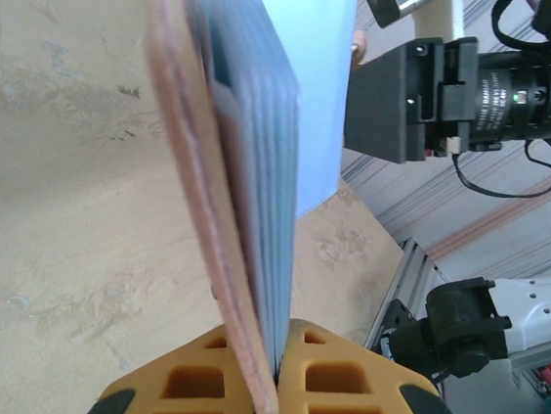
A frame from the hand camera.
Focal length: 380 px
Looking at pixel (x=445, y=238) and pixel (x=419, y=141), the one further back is pixel (x=445, y=238).
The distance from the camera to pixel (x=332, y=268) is 53.8 centimetres.
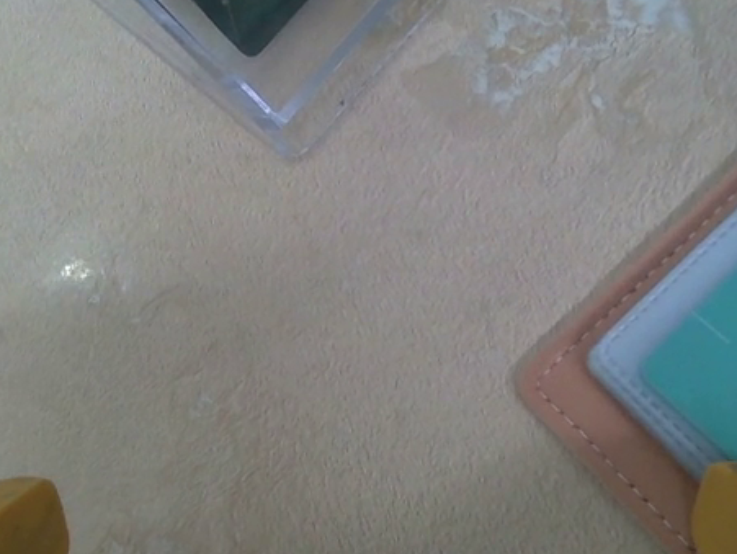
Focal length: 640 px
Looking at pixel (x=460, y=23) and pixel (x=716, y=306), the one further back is pixel (x=460, y=23).
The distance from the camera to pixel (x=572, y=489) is 10.5 centimetres.
